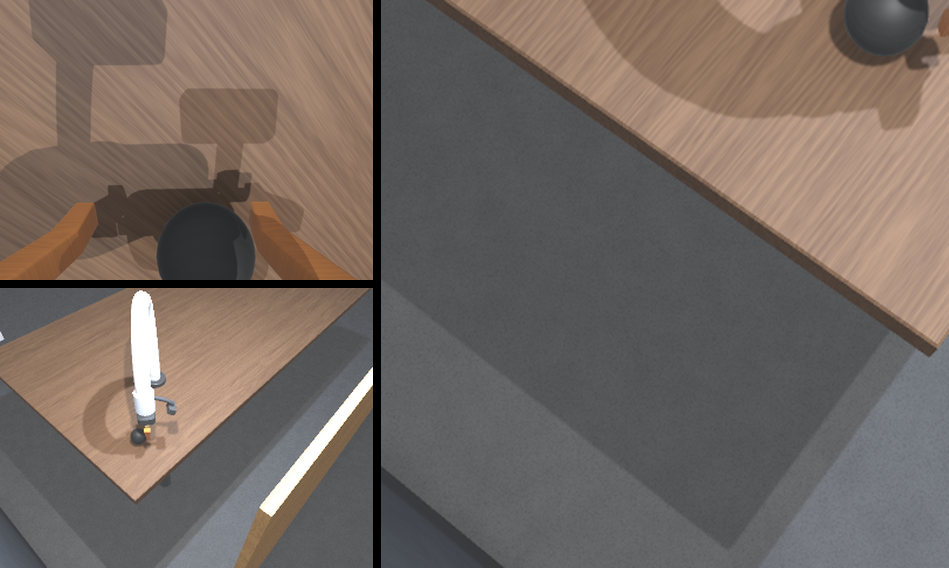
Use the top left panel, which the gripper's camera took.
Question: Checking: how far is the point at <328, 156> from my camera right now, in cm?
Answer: 14.7 cm.

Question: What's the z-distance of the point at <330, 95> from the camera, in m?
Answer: 0.133 m.

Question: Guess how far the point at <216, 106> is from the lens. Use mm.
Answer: 134 mm.

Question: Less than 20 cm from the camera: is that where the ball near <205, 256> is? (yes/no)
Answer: Yes.

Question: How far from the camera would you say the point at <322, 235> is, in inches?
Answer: 6.8 in.

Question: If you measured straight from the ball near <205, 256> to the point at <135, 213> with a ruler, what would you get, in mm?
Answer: 66 mm.

